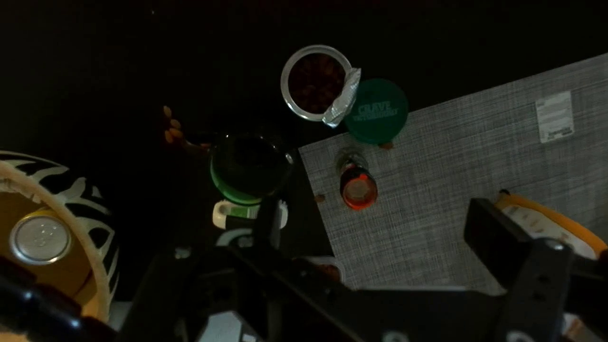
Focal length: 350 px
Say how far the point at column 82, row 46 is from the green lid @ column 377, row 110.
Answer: 15.5 in
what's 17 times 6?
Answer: 102
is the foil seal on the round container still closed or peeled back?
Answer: peeled back
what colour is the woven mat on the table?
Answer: The mat is grey.
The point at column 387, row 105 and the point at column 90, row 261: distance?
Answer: 15.7 in
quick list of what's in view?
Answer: An opened round container with a foil seal, a round lid, a small bottle, some scattered nuts, a dark round object, a woven mat, a can in a zebra-patterned basket, and parts of the gripper.
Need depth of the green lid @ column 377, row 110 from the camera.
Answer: 18.4 in
